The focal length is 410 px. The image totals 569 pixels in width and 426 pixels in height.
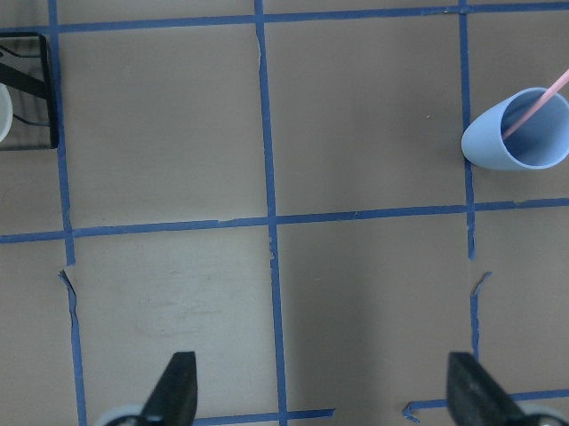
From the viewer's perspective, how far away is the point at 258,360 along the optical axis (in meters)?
0.500

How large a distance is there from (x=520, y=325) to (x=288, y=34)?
45.3 centimetres

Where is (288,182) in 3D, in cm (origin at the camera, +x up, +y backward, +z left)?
(3.9, -49.3, -0.2)

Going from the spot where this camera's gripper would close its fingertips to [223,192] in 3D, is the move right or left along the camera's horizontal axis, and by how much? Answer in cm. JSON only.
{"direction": "left", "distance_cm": 8.8}

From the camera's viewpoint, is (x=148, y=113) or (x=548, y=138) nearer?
(x=548, y=138)

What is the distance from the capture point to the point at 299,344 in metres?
0.500

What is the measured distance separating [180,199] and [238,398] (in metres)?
0.251

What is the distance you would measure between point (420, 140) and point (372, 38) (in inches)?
5.29

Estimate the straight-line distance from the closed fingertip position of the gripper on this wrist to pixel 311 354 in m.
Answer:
0.359

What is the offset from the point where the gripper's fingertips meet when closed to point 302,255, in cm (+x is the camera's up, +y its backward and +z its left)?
(0.9, -33.6, -0.7)

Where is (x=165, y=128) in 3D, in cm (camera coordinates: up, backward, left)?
(10.2, -48.6, 14.3)

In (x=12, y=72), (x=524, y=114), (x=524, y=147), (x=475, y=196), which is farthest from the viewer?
(x=475, y=196)

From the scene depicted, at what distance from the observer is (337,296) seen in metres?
0.499

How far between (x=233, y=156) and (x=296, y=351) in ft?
0.810

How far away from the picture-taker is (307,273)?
1.632 feet

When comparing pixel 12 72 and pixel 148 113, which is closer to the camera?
pixel 12 72

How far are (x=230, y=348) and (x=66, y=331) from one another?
7.74 inches

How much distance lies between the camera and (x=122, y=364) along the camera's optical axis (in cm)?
49.4

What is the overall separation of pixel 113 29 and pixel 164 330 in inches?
14.18

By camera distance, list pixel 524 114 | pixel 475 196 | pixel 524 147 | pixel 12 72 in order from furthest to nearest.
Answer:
pixel 475 196 → pixel 524 147 → pixel 524 114 → pixel 12 72

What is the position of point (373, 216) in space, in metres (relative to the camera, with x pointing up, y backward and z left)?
(-0.003, -0.497, -0.105)

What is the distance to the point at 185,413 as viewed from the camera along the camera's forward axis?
131 millimetres

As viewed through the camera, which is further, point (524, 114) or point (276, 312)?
point (276, 312)

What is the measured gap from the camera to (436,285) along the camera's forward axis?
0.503m

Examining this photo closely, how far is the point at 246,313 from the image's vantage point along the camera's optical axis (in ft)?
1.632

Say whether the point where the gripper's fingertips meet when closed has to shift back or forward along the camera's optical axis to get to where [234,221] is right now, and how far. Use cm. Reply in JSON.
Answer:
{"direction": "forward", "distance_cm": 33.3}

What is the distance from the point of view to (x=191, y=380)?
13.9 cm
